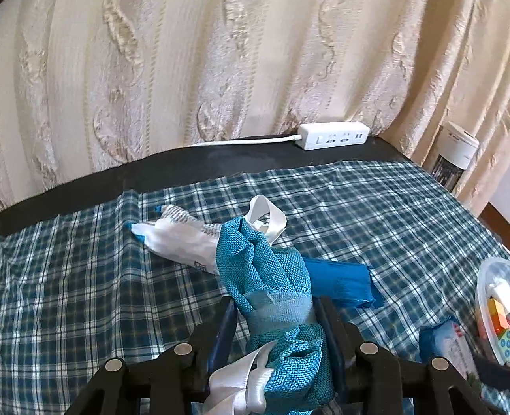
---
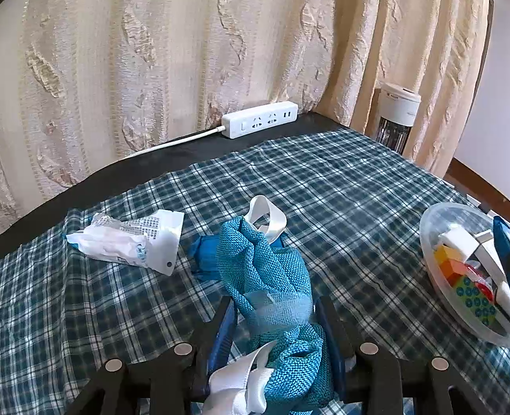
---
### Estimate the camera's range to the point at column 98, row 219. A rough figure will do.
Somewhere near 23 cm.

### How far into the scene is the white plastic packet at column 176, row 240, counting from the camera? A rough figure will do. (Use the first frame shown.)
Around 21 cm.

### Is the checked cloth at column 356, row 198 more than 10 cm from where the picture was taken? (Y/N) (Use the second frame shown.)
Y

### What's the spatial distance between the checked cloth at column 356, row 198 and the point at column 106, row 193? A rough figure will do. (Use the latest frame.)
Just about 38 cm.

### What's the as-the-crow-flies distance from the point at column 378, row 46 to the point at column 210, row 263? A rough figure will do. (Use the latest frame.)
Just about 63 cm.

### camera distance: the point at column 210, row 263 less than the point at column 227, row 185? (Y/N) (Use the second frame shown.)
Y

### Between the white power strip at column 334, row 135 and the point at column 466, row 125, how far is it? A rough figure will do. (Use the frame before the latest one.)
About 50 cm.

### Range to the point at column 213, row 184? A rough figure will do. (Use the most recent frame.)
I'd say 34 cm.

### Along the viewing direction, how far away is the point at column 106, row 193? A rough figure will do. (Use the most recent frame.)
Around 34 cm.

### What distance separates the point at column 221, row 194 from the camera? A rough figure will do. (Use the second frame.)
The depth is 32 cm.

